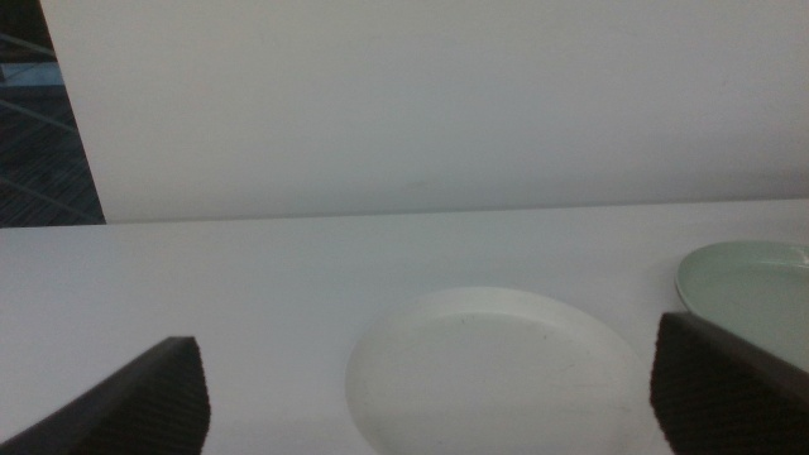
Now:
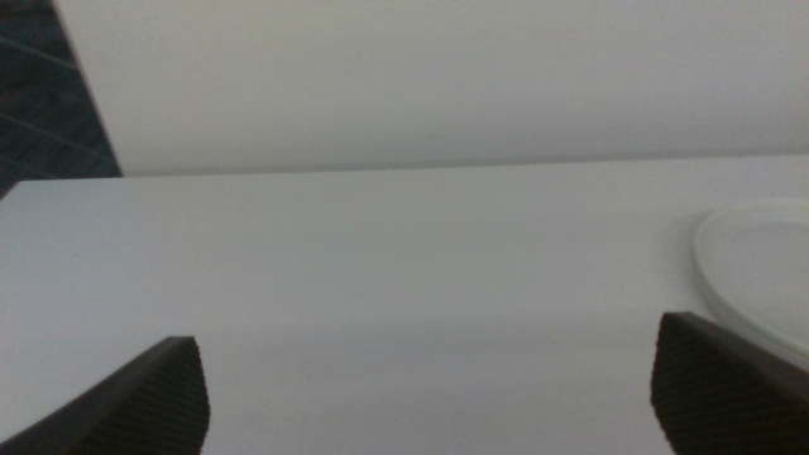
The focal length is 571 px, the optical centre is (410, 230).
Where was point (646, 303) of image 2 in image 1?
[633, 336]
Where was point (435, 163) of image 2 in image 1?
[420, 211]
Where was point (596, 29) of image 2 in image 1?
[571, 81]
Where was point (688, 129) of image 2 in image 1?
[665, 177]
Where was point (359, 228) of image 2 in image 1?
[344, 268]
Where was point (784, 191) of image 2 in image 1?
[763, 232]
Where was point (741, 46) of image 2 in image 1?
[711, 96]
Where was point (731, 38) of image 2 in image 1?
[700, 89]
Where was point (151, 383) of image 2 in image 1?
on the gripper
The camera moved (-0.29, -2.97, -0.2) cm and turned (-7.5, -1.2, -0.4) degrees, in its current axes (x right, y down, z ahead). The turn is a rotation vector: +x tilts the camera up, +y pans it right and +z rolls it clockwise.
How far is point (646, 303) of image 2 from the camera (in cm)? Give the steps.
Match in image 1: (633, 336)
Lens distortion: small
With the camera's turn undone = (633, 336) rotated by (7.5, 1.2, 0.4) degrees = (643, 262)
Shift in y = 262 − 303 = -41 px
Pixels from centre = 262 − 230 = 32 px
Depth = (focal length × move down − pixels from centre × move ahead) / shift = (571 × (-2.97) − 32 × (-0.2)) / (-41) = (-1695.87 − (-6.4)) / (-41) = -1689.47 / (-41) = 41.2 cm
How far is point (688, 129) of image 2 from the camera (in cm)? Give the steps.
Match in image 1: (665, 177)
Lens distortion: small
With the camera's turn undone = (665, 177) rotated by (7.5, 1.2, 0.4) degrees = (686, 101)
Shift in y = 101 − 129 = -28 px
Pixels from centre = 101 − 230 = -129 px
Depth = (focal length × move down − pixels from centre × move ahead) / shift = (571 × (-2.97) − (-129) × (-0.2)) / (-28) = (-1695.87 − 25.8) / (-28) = -1721.67 / (-28) = 61.5 cm
